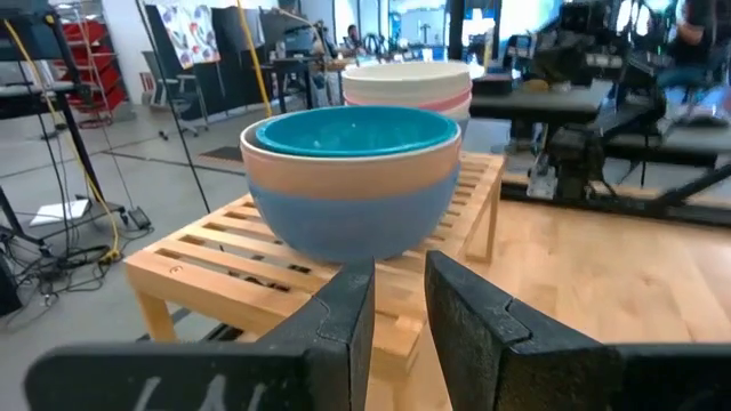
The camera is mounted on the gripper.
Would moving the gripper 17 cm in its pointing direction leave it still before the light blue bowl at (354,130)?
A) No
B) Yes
B)
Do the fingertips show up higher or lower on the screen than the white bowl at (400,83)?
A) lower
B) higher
A)
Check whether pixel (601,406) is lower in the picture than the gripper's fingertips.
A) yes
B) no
A)
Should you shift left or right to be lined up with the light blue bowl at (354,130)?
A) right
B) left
B)
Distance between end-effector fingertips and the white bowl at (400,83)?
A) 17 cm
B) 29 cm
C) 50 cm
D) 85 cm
B)
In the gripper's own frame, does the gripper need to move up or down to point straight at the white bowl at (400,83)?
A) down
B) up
B)
